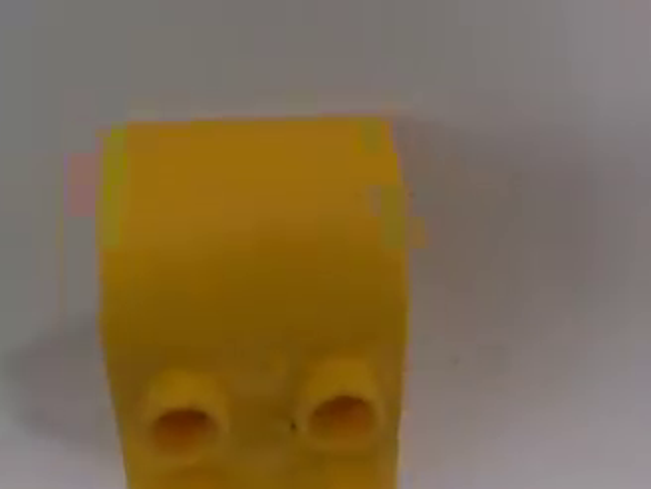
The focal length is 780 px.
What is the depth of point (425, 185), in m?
0.097
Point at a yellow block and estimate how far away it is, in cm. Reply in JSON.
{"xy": [253, 243], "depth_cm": 7.4}
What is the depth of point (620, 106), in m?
0.095
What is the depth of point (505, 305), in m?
0.108
